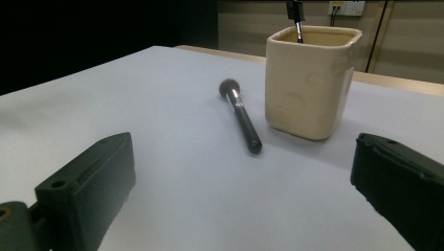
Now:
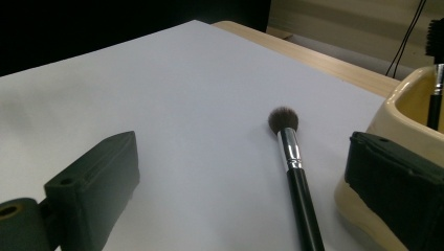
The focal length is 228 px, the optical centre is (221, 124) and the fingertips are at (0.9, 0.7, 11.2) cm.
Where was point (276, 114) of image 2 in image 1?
[223, 84]
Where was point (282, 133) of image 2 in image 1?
[228, 93]
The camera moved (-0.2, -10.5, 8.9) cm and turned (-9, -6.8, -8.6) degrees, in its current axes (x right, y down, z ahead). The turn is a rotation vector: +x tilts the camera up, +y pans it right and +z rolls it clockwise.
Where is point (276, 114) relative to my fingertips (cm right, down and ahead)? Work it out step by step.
Same point in image 1: (223, 84)
Lens distortion: small
Without the rotation = (223, 84) rotated by (9, 6.8, 8.6) degrees = (260, 48)
Shift in y = 48 - 114 = -66 px
Pixels from centre = 48 - 124 = -76 px
Depth = (focal length · move down - pixels from centre · move ahead) / shift = (228 · (-10.5) - (-76) · 8.9) / (-66) = (-2394 - (-676.4)) / (-66) = -1717.6 / (-66) = 26.0 cm
Right of the camera = (x - centre x) · depth / focal length = (276 - 221) · 26.0 / 228 = 6.3 cm
Down from the camera = (y - centre y) · depth / focal length = (114 - 124) · 26.0 / 228 = -1.1 cm
Offset = (right, down, depth) - fingertips = (6.3, -1.1, 26.0) - (0.9, 0.7, 11.2) = (5.4, -1.8, 14.8) cm
If I closed now, would that point be between the fingertips? no
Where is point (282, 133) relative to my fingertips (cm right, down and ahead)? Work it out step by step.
Same point in image 1: (228, 93)
Lens distortion: small
Without the rotation = (228, 93) rotated by (9, 6.8, 8.6) degrees = (264, 58)
Shift in y = 58 - 133 = -75 px
Pixels from centre = 58 - 124 = -66 px
Depth = (focal length · move down - pixels from centre · move ahead) / shift = (228 · (-10.5) - (-66) · 8.9) / (-75) = (-2394 - (-587.4)) / (-75) = -1806.6 / (-75) = 24.1 cm
Right of the camera = (x - centre x) · depth / focal length = (282 - 221) · 24.1 / 228 = 6.4 cm
Down from the camera = (y - centre y) · depth / focal length = (133 - 124) · 24.1 / 228 = 1.0 cm
Offset = (right, down, depth) - fingertips = (6.4, 1.0, 24.1) - (0.9, 0.7, 11.2) = (5.5, 0.3, 12.9) cm
If I closed now, would that point be between the fingertips? no
